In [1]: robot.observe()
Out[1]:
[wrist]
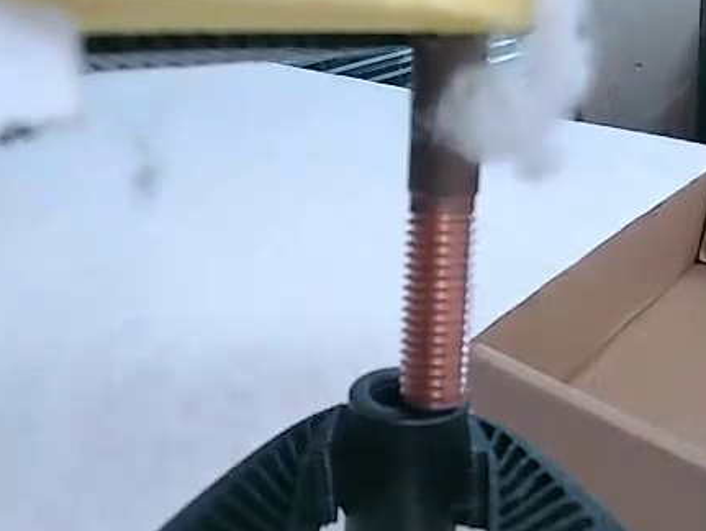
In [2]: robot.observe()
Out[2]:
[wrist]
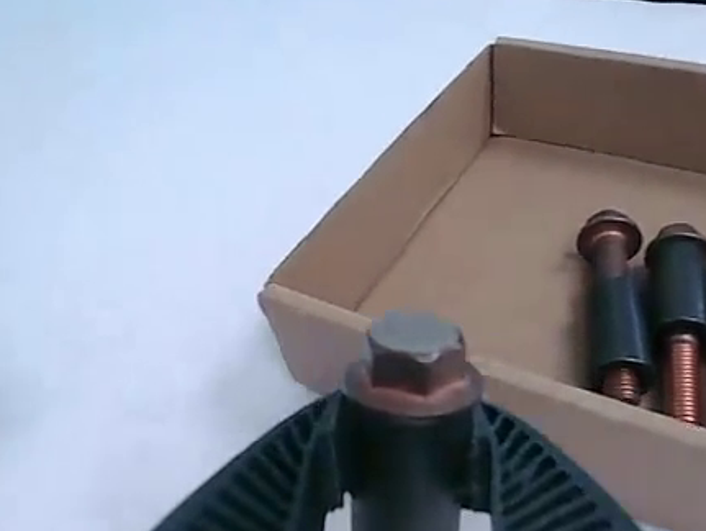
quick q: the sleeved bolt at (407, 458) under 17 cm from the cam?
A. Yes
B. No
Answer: A
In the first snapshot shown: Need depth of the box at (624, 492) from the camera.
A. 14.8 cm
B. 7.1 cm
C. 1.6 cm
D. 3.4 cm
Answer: A
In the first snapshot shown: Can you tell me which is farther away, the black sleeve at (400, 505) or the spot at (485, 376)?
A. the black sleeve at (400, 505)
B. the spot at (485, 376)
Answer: B
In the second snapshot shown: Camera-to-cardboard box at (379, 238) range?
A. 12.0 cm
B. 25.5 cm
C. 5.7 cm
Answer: B
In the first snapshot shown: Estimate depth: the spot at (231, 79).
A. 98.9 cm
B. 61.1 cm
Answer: B
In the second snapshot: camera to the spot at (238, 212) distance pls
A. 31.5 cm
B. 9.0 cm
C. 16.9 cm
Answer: A
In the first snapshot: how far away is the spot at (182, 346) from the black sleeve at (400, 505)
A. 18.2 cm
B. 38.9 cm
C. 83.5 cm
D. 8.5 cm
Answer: A
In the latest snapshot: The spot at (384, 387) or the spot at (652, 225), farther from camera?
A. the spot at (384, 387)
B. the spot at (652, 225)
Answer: B
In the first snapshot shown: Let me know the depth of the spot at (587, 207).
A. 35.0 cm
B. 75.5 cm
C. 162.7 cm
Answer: A
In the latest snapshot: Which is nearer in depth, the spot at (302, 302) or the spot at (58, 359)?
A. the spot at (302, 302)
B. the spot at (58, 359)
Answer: A
